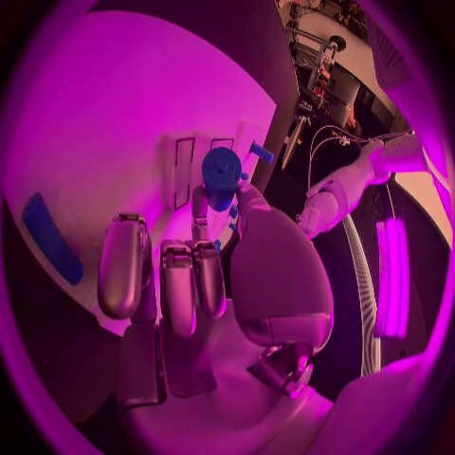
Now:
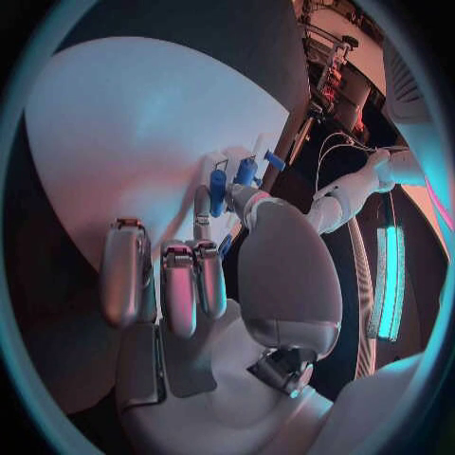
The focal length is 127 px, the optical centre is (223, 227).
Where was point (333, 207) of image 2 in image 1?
[328, 202]
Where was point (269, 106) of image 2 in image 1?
[251, 89]
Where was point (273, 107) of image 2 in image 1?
[256, 92]
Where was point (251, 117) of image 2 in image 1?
[229, 96]
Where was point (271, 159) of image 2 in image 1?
[258, 150]
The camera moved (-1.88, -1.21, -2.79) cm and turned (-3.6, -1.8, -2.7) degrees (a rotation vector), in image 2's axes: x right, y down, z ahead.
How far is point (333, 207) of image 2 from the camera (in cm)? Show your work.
In image 1: (328, 202)
Lens distortion: too large to triangulate
Depth by eye ≈ 28.8 cm
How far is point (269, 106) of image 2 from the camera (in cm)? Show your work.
In image 1: (251, 89)
Lens distortion: too large to triangulate
Depth by eye ≈ 14.5 cm
